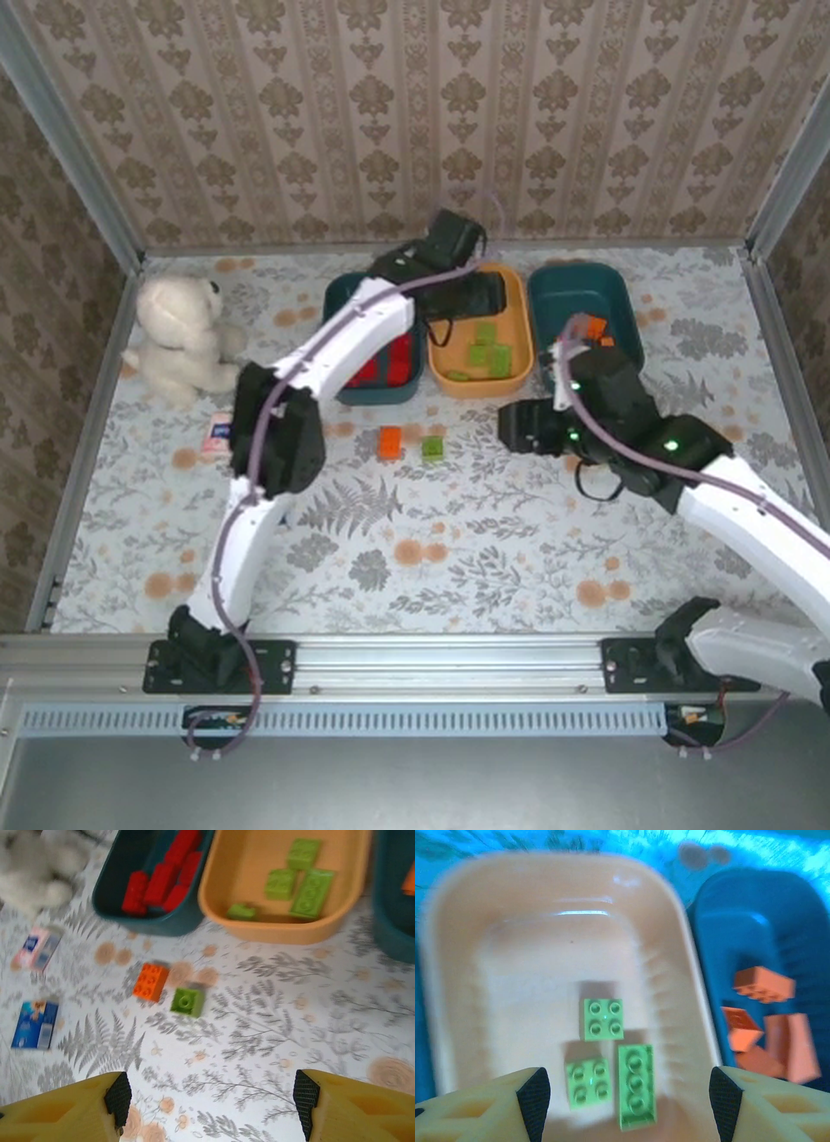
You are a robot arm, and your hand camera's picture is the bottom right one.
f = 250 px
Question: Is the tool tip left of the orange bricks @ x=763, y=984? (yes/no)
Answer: yes

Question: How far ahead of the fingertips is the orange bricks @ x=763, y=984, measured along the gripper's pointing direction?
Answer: 6.0 inches

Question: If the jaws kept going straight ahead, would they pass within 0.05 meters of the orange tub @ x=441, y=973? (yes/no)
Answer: no

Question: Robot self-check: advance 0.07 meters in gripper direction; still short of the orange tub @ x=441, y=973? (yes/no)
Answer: no

